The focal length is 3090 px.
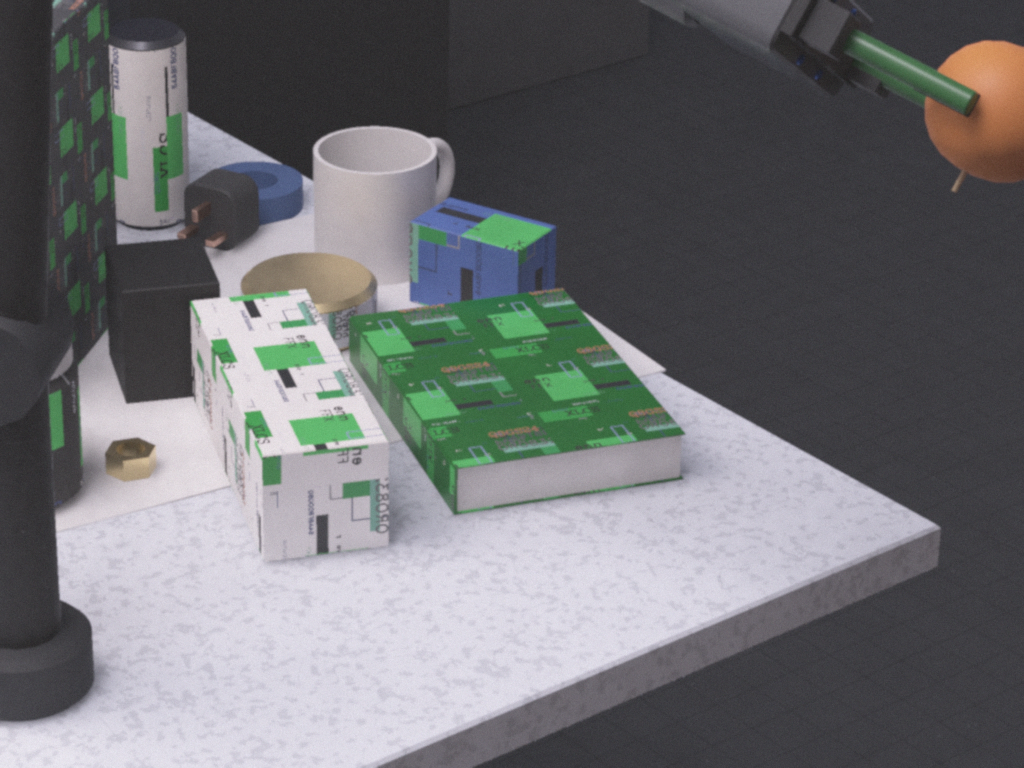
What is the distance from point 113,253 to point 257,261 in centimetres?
18.5

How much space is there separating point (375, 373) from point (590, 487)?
0.551 ft

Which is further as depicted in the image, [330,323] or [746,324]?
[746,324]

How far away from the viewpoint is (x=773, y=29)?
132.7cm

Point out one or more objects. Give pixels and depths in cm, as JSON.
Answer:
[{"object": "box", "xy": [289, 425], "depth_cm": 167.9}, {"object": "plug", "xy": [221, 209], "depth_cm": 202.2}]

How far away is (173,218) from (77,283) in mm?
212

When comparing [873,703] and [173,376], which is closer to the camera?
[173,376]

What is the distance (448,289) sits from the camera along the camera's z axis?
1.95m

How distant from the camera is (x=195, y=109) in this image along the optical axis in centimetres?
318.3

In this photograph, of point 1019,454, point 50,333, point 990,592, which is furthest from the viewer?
point 1019,454

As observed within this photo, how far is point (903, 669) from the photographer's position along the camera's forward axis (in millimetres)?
2973

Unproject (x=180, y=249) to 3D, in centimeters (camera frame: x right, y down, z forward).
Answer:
(-19.9, -8.1, 185.9)

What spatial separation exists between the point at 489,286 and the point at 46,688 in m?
0.51

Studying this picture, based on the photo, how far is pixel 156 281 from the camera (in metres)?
1.82

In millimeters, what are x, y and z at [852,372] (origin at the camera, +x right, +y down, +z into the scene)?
(389, -13, 3537)

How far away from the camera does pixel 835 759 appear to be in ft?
9.29

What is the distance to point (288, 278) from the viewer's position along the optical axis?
191.8 cm

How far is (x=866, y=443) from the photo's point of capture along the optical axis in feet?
11.10
